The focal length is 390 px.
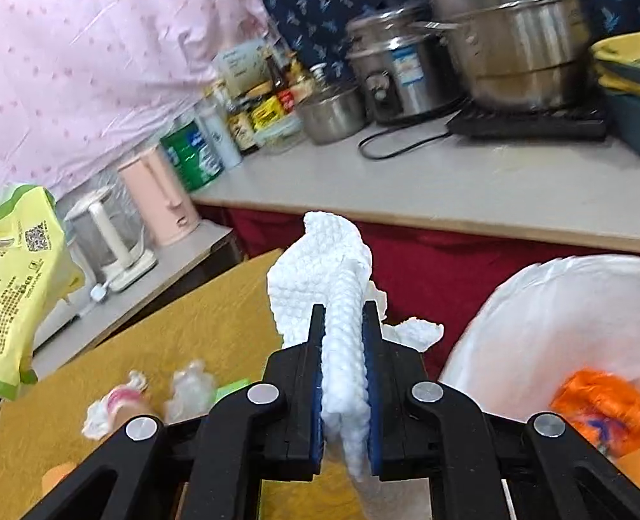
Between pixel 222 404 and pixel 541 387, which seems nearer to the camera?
pixel 222 404

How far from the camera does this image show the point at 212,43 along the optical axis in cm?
116.3

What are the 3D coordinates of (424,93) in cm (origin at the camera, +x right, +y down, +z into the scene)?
(22.0, -35.0, 76.0)

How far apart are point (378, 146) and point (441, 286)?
1.028ft

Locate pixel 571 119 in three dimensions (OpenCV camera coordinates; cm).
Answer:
(36.3, -19.5, 45.9)

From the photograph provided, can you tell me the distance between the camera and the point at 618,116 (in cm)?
38.8

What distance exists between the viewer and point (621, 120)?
0.39 m

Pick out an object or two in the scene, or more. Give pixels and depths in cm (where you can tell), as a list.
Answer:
- white-lined trash bin (597, 302): 32.9 cm
- white paper towel (327, 270)
- orange wrapper (607, 407): 34.2 cm
- counter (470, 200): 48.2 cm

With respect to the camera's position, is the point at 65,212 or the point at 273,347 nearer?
the point at 273,347

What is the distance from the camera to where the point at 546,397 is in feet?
1.30

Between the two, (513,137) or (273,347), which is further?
(513,137)

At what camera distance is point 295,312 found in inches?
5.76

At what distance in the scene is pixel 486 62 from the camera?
1.635 feet

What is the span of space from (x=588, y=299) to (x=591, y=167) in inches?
8.03

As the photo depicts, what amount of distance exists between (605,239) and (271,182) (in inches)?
27.50

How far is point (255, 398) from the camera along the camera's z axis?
0.08 metres

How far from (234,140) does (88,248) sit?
55.1 centimetres

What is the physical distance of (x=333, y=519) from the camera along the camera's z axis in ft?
0.83
